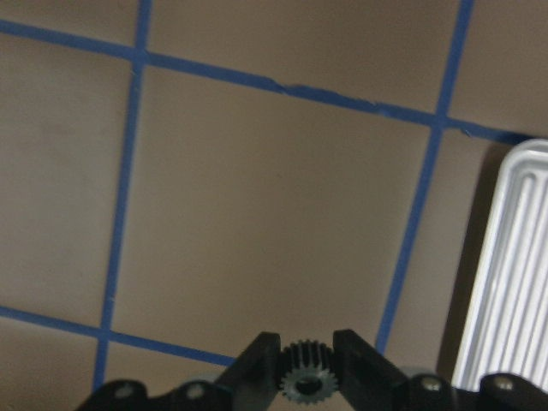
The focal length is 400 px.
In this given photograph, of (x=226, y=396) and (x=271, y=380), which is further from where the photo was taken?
(x=271, y=380)

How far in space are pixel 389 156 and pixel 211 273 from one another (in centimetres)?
17.8

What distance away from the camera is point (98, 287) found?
35.1 cm

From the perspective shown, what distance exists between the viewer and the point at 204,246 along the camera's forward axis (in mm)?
340

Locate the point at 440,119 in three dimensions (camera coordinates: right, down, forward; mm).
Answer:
(129, -68, 313)

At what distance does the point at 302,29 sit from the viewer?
30.4 cm

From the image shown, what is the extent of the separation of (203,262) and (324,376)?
8.62 inches

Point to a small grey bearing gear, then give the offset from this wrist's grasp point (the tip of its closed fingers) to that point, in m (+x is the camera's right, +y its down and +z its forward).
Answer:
[300, 386], offset (-0.003, 0.008, -0.017)

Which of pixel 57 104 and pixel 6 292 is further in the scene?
pixel 6 292

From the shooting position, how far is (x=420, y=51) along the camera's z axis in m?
0.304

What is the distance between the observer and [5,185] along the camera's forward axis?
0.337m

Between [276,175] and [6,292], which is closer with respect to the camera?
[276,175]

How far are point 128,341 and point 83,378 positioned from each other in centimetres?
6.0

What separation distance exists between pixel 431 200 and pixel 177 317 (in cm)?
23.9

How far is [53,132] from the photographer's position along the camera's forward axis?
0.327 m

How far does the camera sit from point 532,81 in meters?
0.305

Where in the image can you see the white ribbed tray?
(514, 274)

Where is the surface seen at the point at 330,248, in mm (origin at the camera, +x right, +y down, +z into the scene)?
(46, 36, 336)

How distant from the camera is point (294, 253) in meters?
0.338
